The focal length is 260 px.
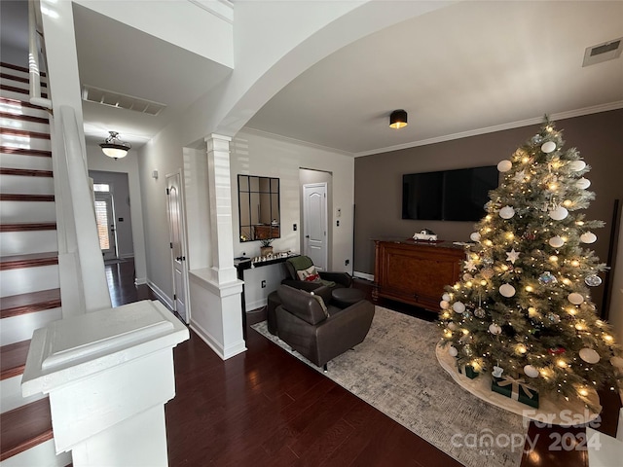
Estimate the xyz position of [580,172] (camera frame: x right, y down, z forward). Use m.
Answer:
(2.02, -0.46, 1.93)

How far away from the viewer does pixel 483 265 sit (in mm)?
2232

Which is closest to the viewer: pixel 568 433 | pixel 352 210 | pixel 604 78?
pixel 568 433

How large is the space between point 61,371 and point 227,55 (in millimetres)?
2252

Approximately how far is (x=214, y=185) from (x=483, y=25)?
2444 mm

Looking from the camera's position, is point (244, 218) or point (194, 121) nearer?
point (194, 121)

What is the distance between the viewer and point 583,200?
190 centimetres

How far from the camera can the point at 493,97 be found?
105 inches

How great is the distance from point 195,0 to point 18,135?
155 cm

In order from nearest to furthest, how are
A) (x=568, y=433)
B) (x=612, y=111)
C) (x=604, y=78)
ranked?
(x=568, y=433), (x=604, y=78), (x=612, y=111)

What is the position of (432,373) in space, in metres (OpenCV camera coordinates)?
(1.14, 1.32, 2.42)

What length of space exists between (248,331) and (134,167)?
388 centimetres

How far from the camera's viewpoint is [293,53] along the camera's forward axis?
151 centimetres

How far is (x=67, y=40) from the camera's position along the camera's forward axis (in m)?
1.38

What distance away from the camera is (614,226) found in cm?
292

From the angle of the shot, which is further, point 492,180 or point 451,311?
point 492,180

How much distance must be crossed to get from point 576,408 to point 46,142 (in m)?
4.42

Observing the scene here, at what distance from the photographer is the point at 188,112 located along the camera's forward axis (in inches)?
113

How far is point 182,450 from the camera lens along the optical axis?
66.4 inches

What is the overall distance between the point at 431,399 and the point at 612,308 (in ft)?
7.46

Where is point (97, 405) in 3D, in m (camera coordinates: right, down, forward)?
(-0.41, 0.33, 0.49)

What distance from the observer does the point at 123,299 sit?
438 cm
